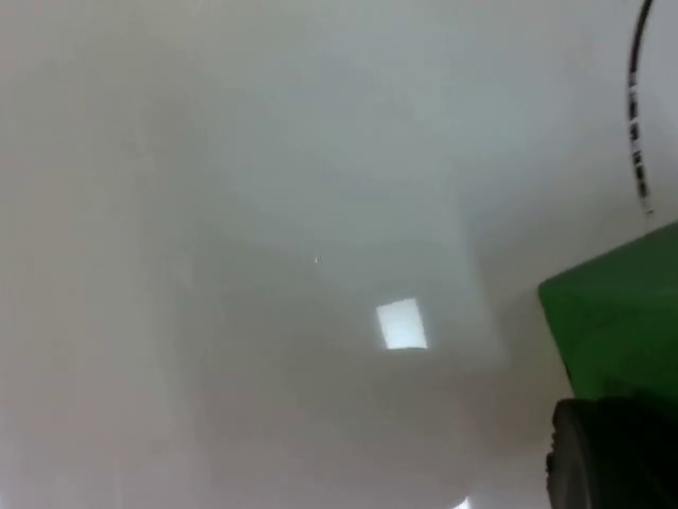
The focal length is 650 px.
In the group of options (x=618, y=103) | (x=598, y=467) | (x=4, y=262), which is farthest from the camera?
(x=618, y=103)

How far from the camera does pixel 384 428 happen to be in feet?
0.440

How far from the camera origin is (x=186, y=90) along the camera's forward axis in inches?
5.00

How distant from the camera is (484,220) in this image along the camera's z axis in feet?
0.459

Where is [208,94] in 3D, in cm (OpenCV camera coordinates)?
(-2.6, -3.4, 12.8)

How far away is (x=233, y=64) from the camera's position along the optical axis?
12.9 cm

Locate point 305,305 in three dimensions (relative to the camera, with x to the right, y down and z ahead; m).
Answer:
(-0.008, 0.008, 0.131)

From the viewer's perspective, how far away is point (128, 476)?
123 mm

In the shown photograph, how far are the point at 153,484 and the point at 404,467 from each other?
0.050m

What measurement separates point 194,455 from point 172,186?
2.05 inches

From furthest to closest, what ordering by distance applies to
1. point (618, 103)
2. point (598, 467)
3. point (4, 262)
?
1. point (618, 103)
2. point (4, 262)
3. point (598, 467)

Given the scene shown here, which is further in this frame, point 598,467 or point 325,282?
point 325,282

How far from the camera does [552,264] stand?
14.3cm

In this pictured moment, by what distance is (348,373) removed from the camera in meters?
0.133

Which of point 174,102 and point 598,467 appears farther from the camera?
point 174,102

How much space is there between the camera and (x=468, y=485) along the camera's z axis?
0.452 feet

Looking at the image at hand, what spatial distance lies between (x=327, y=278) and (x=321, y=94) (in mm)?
37

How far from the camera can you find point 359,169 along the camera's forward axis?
13.4 centimetres

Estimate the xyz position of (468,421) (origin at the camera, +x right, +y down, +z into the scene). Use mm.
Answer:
(27, 33, 138)

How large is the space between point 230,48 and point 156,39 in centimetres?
1.4

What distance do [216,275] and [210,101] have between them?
0.034 metres

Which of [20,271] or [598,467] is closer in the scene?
[598,467]

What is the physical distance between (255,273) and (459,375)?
0.158 feet
